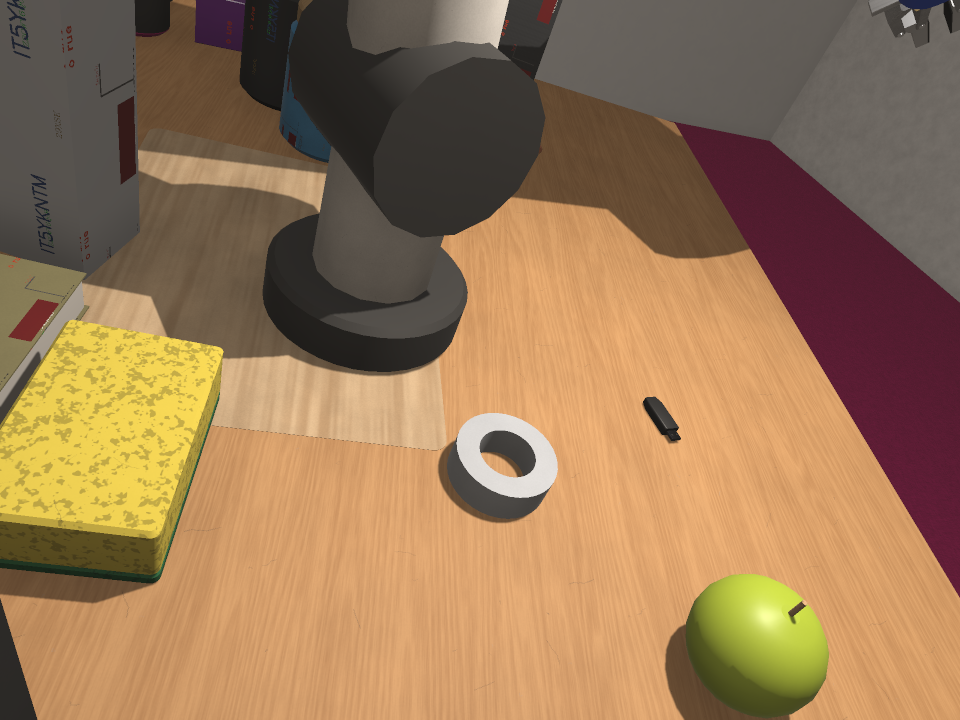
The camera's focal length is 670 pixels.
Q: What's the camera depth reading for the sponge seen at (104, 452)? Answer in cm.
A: 27.0 centimetres or so.
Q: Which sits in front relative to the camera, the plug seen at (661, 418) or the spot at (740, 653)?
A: The spot at (740, 653).
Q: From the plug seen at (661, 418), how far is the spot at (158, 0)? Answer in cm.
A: I'd say 58.2 centimetres.
